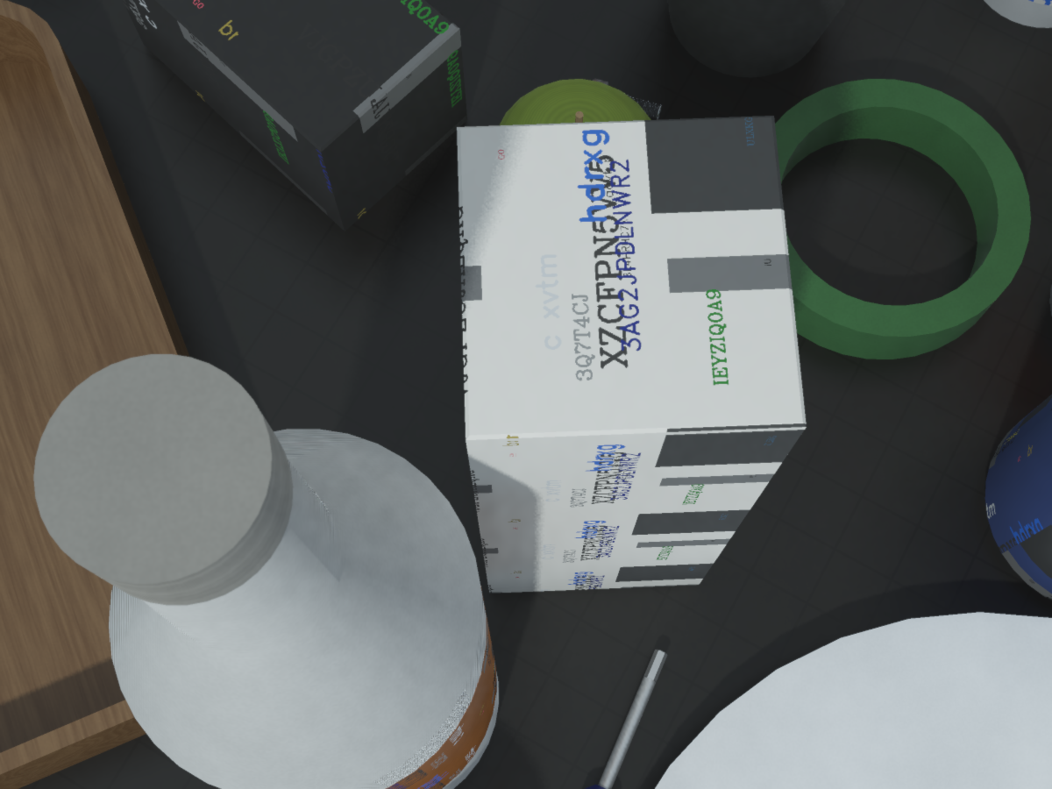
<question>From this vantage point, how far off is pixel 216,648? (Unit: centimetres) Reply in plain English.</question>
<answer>About 23.0 cm from the camera.</answer>
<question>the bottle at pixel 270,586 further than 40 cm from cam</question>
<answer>no</answer>
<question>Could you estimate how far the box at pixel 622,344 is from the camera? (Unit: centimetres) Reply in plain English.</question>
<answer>Close to 29.7 cm.</answer>
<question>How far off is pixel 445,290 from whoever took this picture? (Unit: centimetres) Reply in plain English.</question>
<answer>Roughly 50.8 cm from the viewpoint.</answer>
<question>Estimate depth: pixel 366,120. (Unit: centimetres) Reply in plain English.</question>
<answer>46.4 cm, roughly.</answer>
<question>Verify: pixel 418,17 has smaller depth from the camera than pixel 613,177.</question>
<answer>no</answer>
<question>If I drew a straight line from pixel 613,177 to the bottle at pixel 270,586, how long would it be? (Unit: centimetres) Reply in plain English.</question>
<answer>About 14.1 cm.</answer>
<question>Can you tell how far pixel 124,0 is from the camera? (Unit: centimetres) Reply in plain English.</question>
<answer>Estimated at 50.6 cm.</answer>
